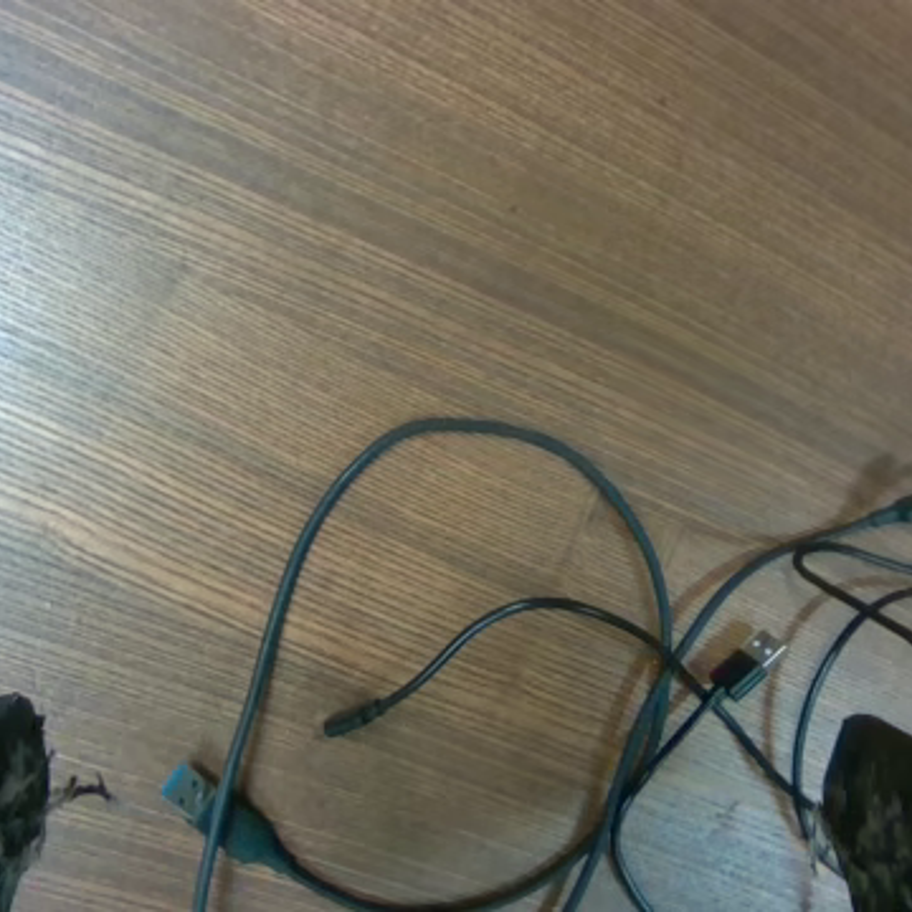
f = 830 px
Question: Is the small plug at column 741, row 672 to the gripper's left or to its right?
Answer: right

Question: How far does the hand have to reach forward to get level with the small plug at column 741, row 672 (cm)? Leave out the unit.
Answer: 17.6

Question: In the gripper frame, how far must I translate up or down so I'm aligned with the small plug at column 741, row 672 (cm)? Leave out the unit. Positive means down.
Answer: 14.0

